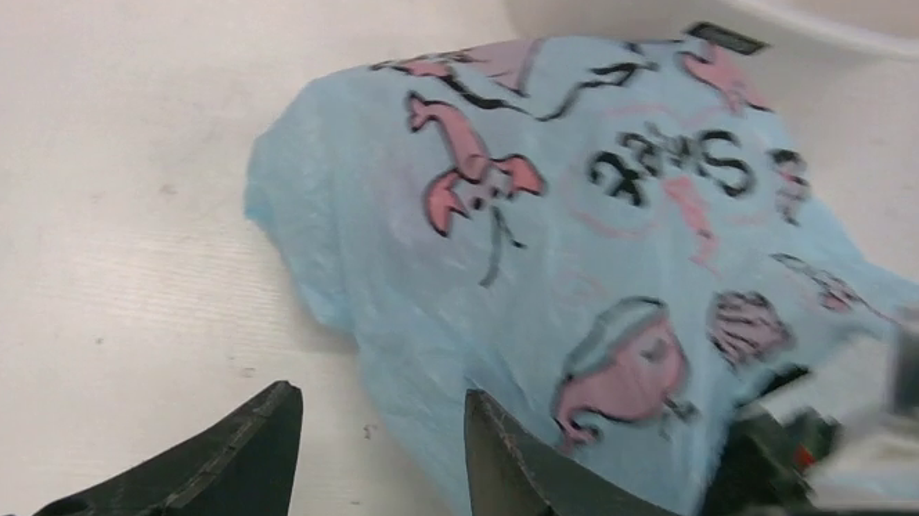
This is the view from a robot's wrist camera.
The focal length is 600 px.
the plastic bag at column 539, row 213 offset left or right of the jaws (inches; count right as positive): 2.3
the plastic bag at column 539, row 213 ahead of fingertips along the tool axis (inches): 3.9
